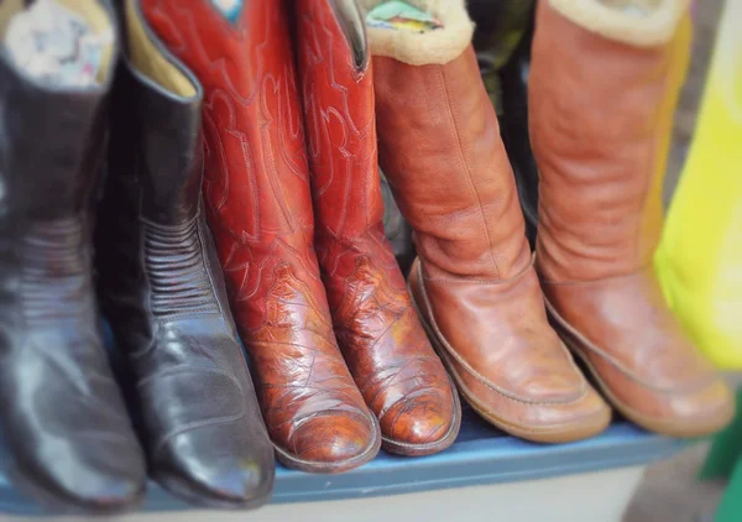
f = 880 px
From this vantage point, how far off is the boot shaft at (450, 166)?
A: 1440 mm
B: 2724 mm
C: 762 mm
C
